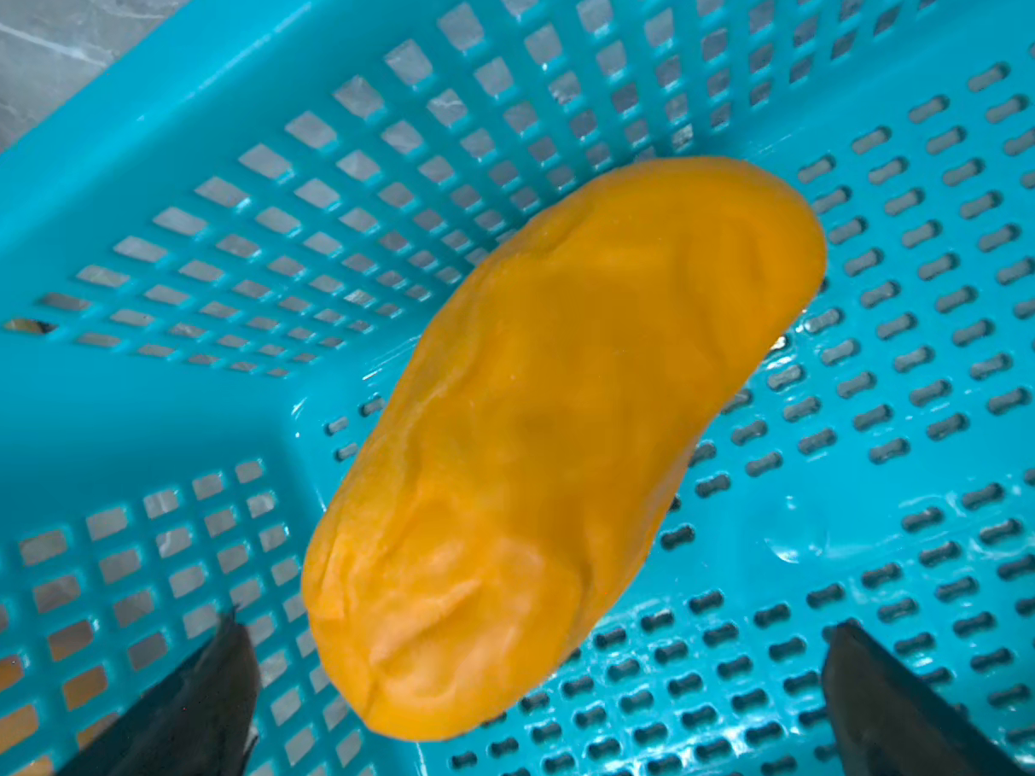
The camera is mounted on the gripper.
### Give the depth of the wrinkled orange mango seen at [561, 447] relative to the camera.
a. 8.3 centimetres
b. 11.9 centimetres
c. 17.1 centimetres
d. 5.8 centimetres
b.

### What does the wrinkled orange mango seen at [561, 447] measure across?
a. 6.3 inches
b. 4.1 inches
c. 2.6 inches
c.

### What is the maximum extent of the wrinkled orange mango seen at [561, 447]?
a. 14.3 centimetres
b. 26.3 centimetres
a.

